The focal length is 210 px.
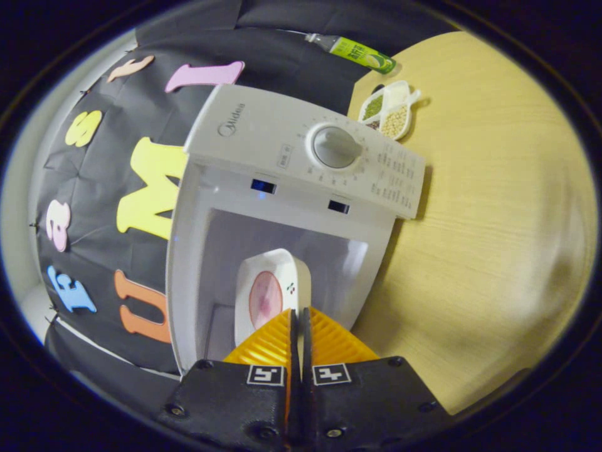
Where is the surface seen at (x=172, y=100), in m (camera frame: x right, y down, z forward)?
(-0.444, -0.509, 0.455)

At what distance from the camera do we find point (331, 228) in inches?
8.10

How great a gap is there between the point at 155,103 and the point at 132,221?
0.500 metres

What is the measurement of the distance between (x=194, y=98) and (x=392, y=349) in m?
0.867

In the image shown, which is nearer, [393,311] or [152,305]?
[393,311]

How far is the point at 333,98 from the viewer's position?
57.6 centimetres

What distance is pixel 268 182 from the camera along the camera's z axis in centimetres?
17.5

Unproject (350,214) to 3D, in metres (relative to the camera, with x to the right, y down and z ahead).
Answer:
(0.053, -0.014, 0.207)

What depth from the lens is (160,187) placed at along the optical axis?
0.505 metres

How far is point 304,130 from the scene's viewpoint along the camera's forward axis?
147mm

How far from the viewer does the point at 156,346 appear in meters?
0.495

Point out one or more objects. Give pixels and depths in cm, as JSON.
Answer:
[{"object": "open microwave", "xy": [290, 207], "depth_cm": 18.8}]

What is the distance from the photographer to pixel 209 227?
18.0 centimetres

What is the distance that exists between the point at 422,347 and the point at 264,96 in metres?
0.310

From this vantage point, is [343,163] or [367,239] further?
[367,239]

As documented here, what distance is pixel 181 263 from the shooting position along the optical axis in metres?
0.170

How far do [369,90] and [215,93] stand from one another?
0.432m

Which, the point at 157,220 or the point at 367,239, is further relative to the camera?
the point at 157,220
